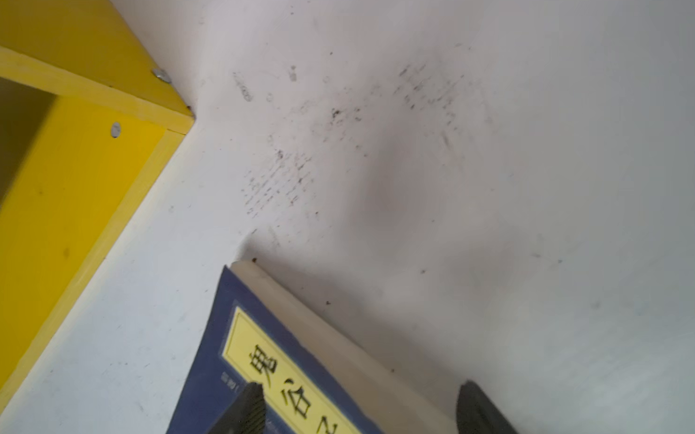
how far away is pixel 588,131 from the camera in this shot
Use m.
approximately 0.114 m
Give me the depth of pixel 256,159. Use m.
approximately 0.176 m
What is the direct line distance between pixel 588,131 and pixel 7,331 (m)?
approximately 0.390 m
